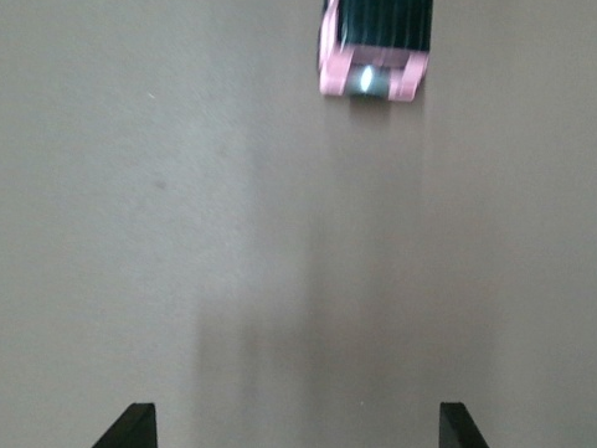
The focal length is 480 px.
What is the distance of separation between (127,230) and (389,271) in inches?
5.35

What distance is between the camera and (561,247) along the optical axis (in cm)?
25.2

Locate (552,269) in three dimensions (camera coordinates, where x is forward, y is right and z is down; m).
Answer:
(0.252, 0.138, 0.025)

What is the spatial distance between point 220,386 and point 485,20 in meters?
0.24

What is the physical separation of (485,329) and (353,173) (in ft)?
0.36

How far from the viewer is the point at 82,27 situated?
25.0cm

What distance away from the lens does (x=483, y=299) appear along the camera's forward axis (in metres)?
0.25

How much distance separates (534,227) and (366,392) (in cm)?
12.6

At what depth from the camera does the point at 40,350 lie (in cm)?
24.8

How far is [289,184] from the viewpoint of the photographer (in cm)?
25.0

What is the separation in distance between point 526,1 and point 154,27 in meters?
0.20

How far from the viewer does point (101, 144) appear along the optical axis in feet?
0.82

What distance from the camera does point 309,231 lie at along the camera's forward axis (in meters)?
0.25

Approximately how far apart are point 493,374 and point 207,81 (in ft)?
0.71

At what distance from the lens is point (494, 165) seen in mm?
252

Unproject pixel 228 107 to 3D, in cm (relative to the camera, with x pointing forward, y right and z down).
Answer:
(25.0, -3.5, -6.0)

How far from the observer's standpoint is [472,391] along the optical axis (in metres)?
0.25

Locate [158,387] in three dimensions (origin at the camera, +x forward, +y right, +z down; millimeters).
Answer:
(248, -71, 84)
